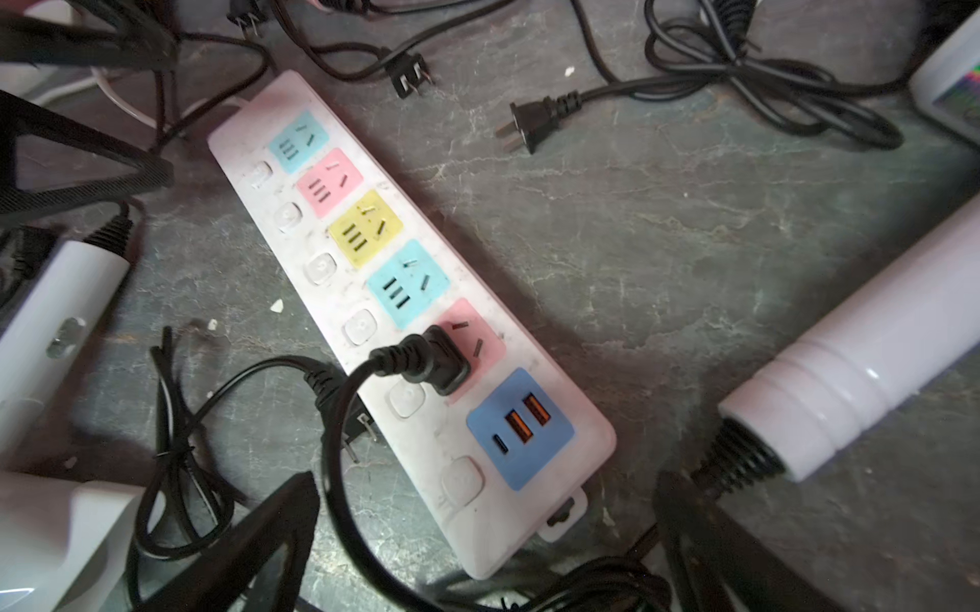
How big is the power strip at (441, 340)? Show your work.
True span ≈ 31.2 cm
Opposite edges: (280, 76), (560, 535)
Span in pixels = √((560 − 280)² + (535 − 76)²) = 538 px
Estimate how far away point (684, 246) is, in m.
0.18
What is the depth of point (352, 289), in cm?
18.0
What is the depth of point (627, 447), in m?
0.16
